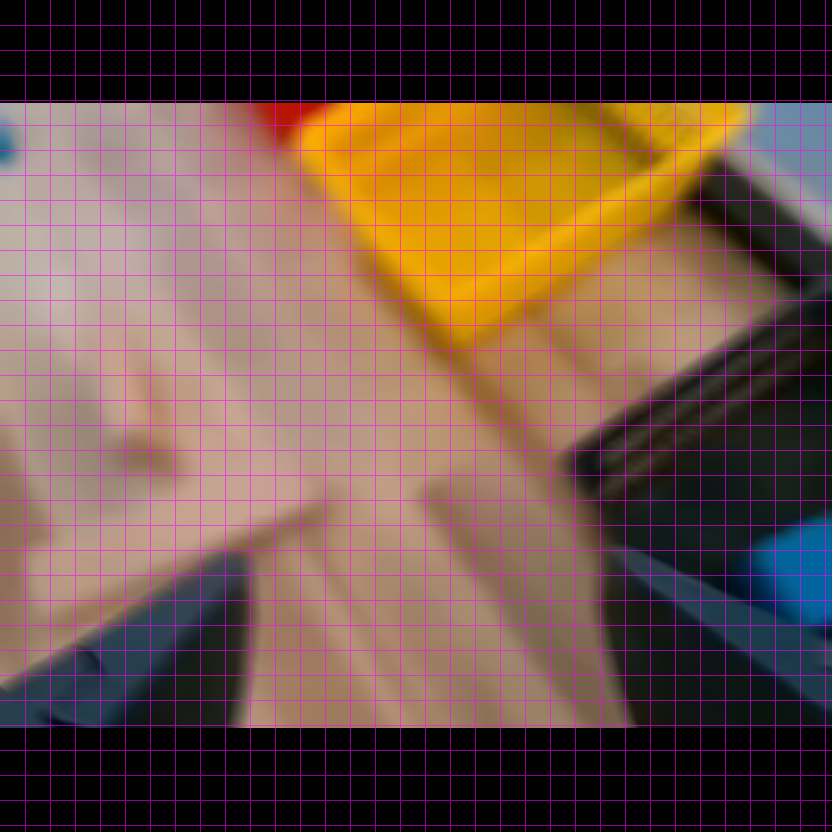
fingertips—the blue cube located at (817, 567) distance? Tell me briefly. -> From the fingertips, the distance to the blue cube located at (817, 567) comes to 193 mm.
